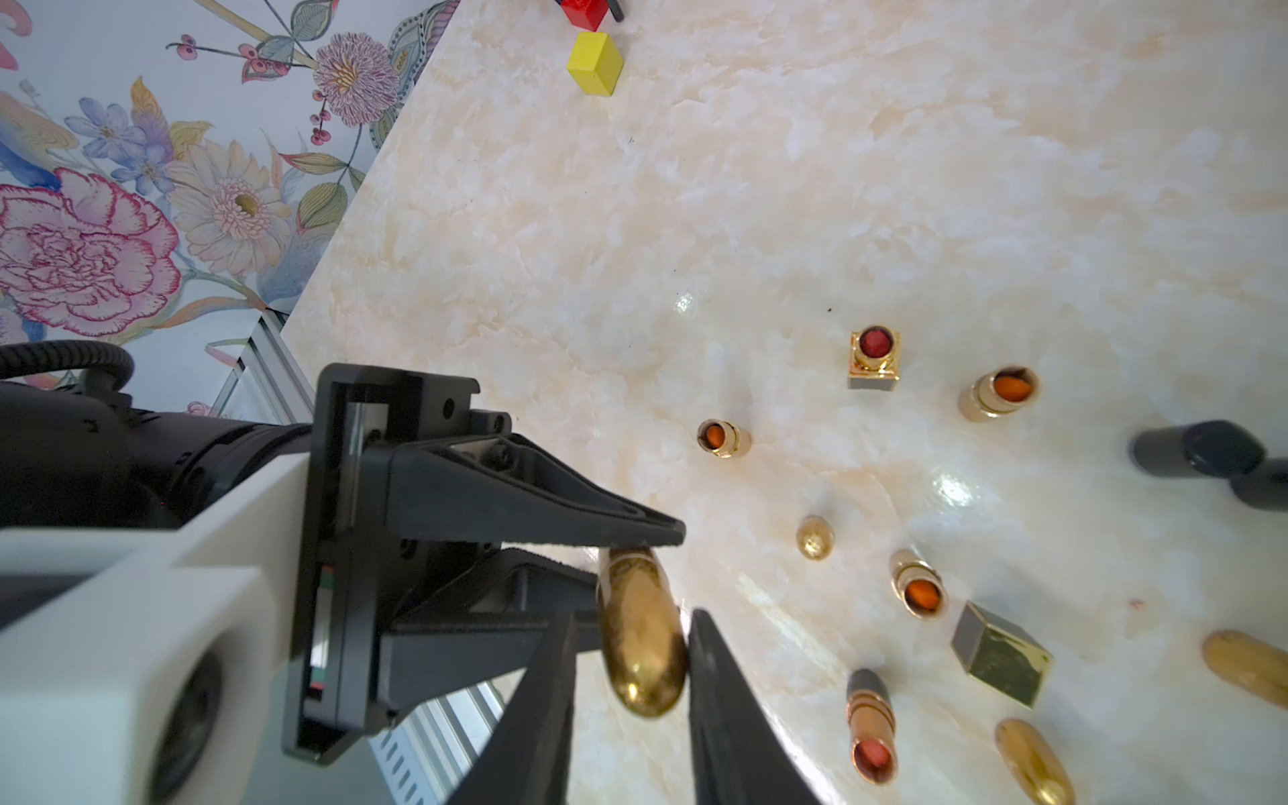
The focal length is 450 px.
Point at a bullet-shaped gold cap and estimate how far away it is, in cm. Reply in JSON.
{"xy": [646, 652], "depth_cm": 8.7}
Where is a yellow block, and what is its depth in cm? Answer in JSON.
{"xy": [597, 60], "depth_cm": 34.9}
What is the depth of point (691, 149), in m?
0.33
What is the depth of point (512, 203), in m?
0.40
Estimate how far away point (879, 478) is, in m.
0.25
